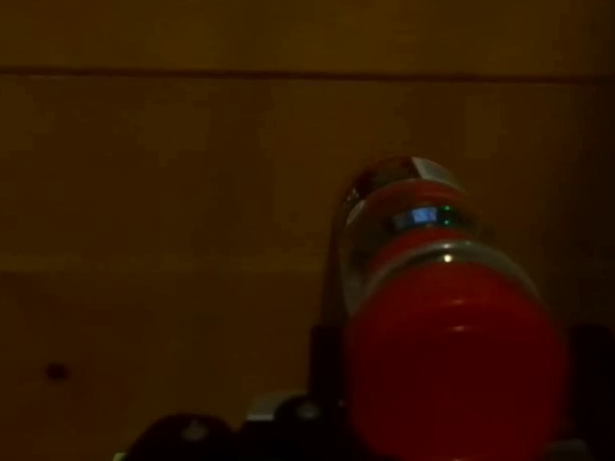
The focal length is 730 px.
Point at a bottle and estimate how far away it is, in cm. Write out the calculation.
Pixel: (457, 364)
Opposite edges: (345, 328), (548, 315)
Apparent span = √((548 - 345)² + (328 - 315)²) = 203 px
Physical span ≈ 4.6 cm
Depth = focal length · physical span / apparent span = 730 · 4.6 / 203 = 16.5 cm
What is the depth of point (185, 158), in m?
0.292
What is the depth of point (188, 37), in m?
0.273
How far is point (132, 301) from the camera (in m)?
0.316
